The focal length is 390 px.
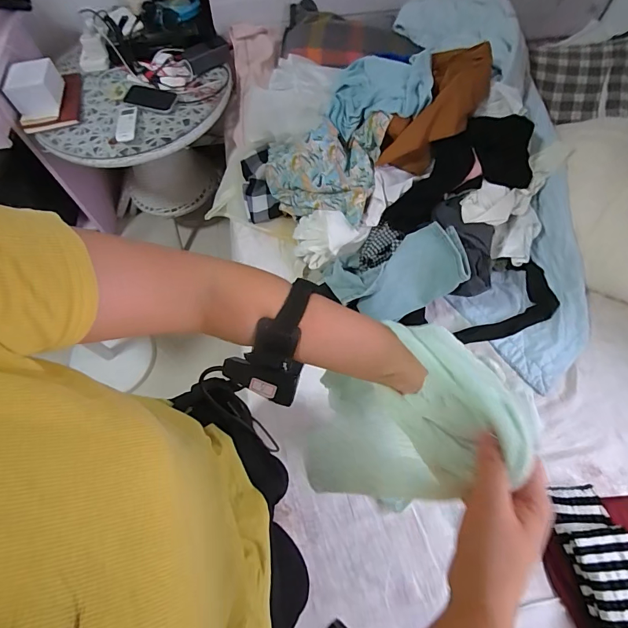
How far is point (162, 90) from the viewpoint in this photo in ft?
3.559

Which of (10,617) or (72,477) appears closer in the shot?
(10,617)

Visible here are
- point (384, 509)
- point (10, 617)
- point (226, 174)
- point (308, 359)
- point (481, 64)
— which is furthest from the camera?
point (226, 174)

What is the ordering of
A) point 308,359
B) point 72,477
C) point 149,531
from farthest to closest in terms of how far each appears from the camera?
point 308,359, point 149,531, point 72,477

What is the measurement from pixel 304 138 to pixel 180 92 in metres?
0.462

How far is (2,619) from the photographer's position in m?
0.152

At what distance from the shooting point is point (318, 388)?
848 millimetres

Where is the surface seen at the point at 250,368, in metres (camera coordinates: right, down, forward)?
(-0.059, 0.049, 0.361)

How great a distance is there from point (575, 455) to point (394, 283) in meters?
0.491

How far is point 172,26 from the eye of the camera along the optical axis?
1.117 m

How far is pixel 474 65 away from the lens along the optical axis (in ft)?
2.923

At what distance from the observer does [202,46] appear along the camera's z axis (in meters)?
1.098

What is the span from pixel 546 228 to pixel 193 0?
4.030 ft

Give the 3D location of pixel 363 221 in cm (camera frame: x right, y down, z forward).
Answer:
(11.4, -22.0, 91.3)

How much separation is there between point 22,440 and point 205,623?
0.518ft

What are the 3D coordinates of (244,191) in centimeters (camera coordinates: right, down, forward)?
(-20.1, -35.3, 108.2)

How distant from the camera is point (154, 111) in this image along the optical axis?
41.49 inches

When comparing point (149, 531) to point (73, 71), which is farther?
point (73, 71)

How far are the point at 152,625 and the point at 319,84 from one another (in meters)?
1.133

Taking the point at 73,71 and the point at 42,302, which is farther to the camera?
the point at 73,71

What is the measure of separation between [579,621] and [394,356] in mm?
725

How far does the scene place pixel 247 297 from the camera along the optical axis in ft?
1.049

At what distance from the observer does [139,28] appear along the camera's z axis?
1110 mm
